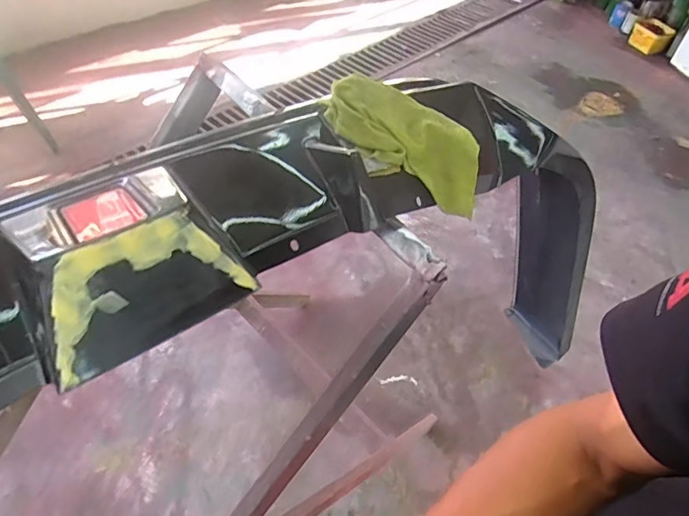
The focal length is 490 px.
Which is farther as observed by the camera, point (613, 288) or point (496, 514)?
point (613, 288)

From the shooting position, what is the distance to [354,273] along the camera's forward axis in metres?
1.78

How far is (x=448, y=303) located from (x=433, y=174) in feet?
3.70

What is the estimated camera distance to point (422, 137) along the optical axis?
2.183 ft

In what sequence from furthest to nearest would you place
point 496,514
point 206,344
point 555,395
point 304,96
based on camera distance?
1. point 304,96
2. point 206,344
3. point 555,395
4. point 496,514

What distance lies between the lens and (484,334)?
1.63m

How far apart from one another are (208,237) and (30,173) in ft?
7.20

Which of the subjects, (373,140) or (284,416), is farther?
(284,416)

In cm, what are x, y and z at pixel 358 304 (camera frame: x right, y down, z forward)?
(5.3, 16.6, 175.2)

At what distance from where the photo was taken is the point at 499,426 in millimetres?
1420

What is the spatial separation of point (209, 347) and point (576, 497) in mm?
1417

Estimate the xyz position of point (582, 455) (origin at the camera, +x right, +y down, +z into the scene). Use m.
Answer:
(0.174, 0.145, 0.346)

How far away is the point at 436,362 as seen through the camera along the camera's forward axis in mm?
1574

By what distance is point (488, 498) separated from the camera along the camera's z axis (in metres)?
0.36

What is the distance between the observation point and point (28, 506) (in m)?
1.33

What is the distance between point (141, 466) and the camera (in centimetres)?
137.8

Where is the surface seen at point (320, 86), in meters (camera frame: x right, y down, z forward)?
(-0.128, -0.958, 2.766)

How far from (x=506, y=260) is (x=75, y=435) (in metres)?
1.50

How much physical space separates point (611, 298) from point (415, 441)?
1.00 metres

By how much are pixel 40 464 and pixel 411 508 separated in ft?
3.24

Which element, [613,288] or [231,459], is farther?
[613,288]

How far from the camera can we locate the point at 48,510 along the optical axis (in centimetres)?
133.0

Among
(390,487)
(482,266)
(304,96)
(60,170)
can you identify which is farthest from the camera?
(304,96)
